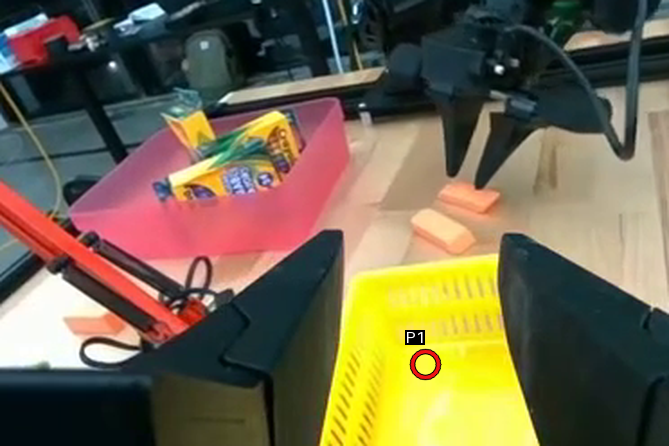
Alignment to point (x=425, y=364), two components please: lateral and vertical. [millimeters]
The lateral and vertical move bringing the gripper in line with point (x=425, y=364) is 27 mm to the right and 195 mm down.
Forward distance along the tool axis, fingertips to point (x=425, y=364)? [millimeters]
Measured along the approach axis, the fingertips are short of point (x=425, y=364) by 205 mm.
